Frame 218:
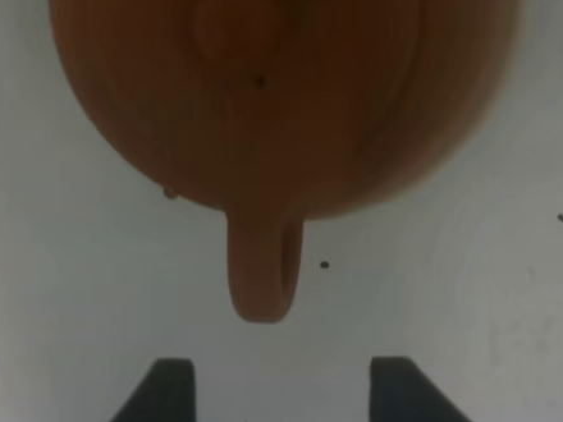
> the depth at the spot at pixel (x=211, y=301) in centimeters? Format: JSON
{"answer_cm": 25.7}
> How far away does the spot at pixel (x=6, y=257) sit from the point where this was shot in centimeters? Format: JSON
{"answer_cm": 26.6}
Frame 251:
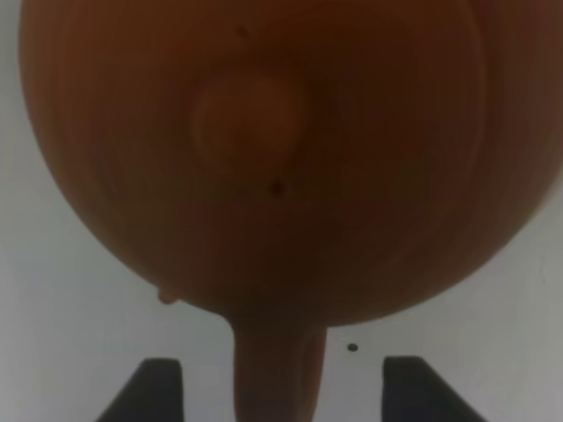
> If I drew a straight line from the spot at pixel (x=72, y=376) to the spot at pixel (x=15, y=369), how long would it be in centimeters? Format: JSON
{"answer_cm": 1.9}
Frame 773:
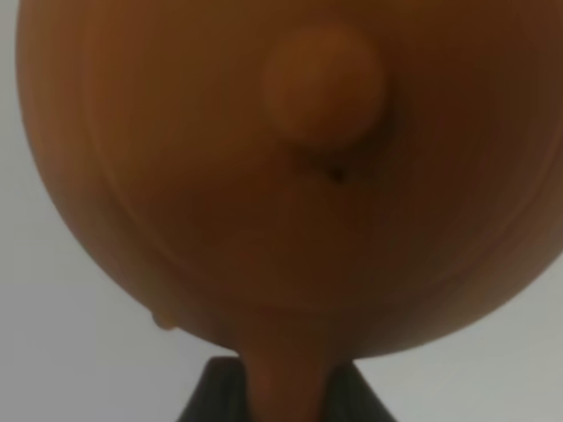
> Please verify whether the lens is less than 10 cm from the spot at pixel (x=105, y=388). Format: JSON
{"answer": false}
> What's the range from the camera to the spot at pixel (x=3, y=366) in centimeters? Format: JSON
{"answer_cm": 28.2}
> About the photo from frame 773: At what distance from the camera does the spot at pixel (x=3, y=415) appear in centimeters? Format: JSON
{"answer_cm": 29.1}
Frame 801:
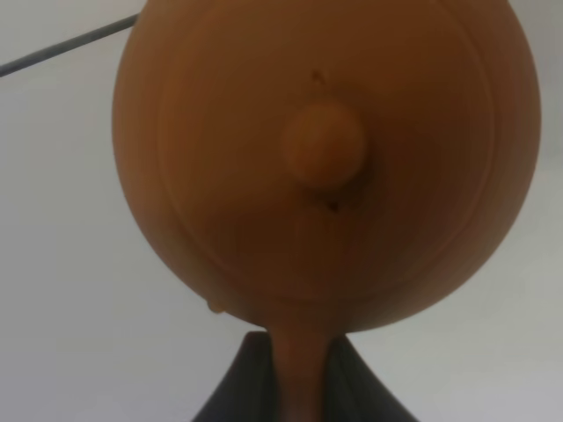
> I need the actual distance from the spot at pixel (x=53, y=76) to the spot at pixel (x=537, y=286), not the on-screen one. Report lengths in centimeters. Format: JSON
{"answer_cm": 24.5}
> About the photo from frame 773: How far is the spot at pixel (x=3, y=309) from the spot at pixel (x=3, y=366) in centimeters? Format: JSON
{"answer_cm": 2.5}
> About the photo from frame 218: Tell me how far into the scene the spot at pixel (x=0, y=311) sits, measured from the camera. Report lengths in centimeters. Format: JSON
{"answer_cm": 27.4}
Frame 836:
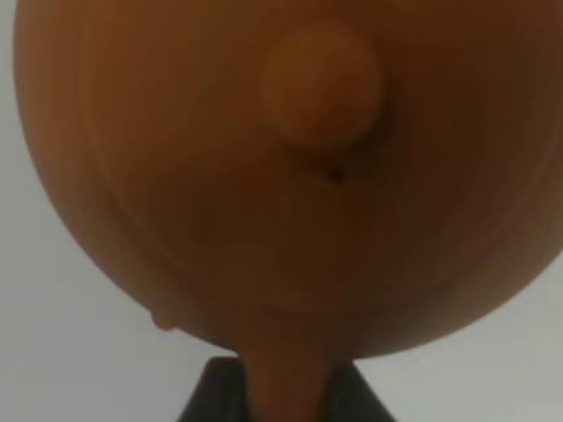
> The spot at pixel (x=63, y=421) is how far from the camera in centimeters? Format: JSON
{"answer_cm": 29.6}
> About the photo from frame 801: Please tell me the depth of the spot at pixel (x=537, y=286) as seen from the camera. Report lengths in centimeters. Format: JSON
{"answer_cm": 26.7}
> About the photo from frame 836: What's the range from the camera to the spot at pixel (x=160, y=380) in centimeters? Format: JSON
{"answer_cm": 28.8}
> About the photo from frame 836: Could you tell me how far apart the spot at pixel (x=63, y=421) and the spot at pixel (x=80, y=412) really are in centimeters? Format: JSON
{"answer_cm": 0.8}
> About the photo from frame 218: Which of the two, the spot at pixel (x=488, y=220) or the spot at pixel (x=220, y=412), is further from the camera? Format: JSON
{"answer": "spot at pixel (x=220, y=412)"}
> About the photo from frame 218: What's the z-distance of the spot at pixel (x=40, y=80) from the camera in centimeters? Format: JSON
{"answer_cm": 23.9}
